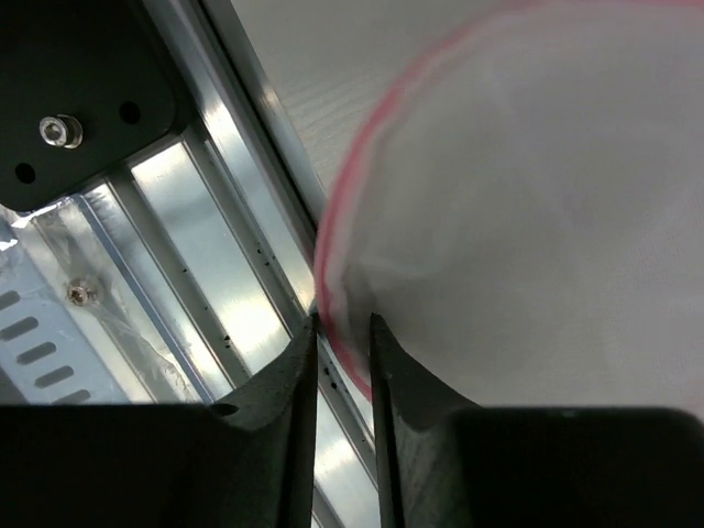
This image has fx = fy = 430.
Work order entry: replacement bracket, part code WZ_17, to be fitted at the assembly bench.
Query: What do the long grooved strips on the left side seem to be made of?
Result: Bare metal, probably aluminium
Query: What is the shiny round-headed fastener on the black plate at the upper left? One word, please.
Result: Bolt
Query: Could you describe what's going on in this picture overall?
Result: A dark two-fingered gripper is at the edge of a whitish mesh fabric item with pink trim, which lies over a pale surface. To the left are shiny grooved metal profiles, a black plate with a bolt in it, and a slotted grey piece that seems to be under clear plastic.
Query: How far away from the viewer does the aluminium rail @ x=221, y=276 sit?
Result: roughly 0.144 meters
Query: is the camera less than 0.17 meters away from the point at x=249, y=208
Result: yep
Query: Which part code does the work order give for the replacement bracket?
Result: The work order gives the part code WZ_17.
